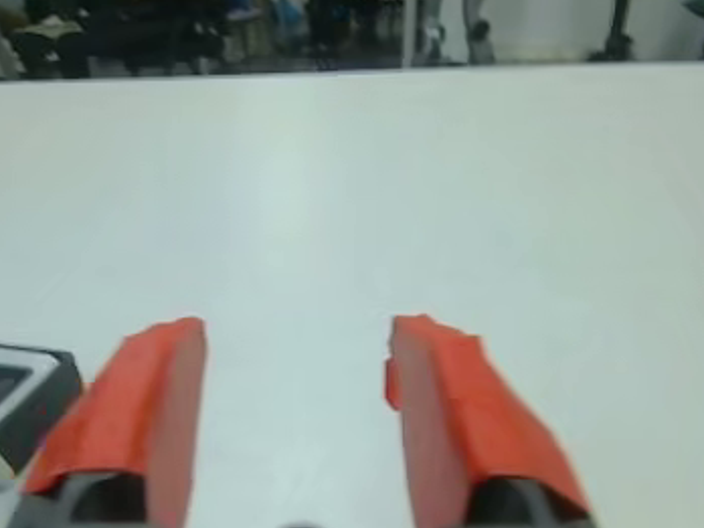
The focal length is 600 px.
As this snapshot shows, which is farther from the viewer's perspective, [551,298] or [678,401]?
[551,298]

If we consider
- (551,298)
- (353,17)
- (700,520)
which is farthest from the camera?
(353,17)

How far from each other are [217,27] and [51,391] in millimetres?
1951

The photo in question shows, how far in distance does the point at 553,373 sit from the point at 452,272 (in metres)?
0.075

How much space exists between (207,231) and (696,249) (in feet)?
0.735

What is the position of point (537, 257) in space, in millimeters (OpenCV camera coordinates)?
(79, -1, 274)

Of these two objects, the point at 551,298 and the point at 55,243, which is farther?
the point at 55,243

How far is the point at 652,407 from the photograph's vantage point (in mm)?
187

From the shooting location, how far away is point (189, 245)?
0.309m

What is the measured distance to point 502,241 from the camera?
288 mm

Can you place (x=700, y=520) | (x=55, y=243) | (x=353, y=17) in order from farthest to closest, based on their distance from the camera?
(x=353, y=17)
(x=55, y=243)
(x=700, y=520)

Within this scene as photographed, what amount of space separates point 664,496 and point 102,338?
0.205 meters

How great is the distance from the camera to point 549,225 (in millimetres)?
301

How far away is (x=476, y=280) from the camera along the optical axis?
26.1cm

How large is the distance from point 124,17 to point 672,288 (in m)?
1.914

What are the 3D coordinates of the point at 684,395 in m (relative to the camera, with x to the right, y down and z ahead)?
(0.102, 0.041, 0.192)

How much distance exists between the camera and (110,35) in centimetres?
185.1

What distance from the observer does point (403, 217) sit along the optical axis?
31.8cm

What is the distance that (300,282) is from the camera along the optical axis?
26.9cm

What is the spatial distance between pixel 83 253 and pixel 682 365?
269 mm

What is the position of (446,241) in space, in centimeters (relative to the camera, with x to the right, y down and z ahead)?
(4.3, -0.9, 29.2)

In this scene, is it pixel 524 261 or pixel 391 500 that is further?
pixel 524 261

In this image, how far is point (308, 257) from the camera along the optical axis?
0.945 feet
